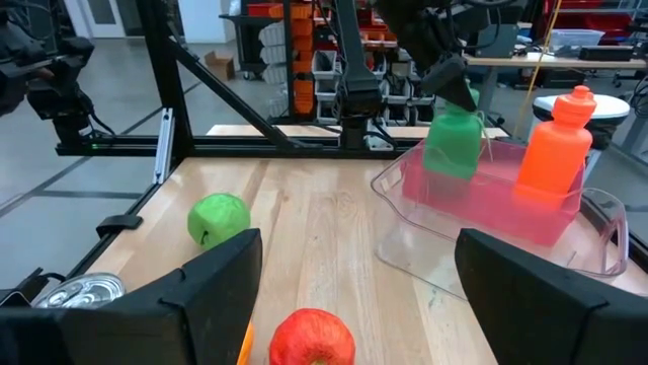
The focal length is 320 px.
Query: How do I reposition the tool tip sideways and up or down so it's aimed at the red apple (centimeters)? No need to be exact. Answer in JSON. Use signs: + is right and down.
Result: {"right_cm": -2, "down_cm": 16}
Query: Is the green pear leftwards compared to the claw? Answer in JSON.
Result: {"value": true}
Query: how far till the fingertips are even with the green pear
Use centimeters. No need to be exact. Answer in JSON.
Result: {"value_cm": 28}
Query: Let me know the depth of the red apple. Use centimeters. No need to be exact. Answer in JSON.
Result: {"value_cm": 26}
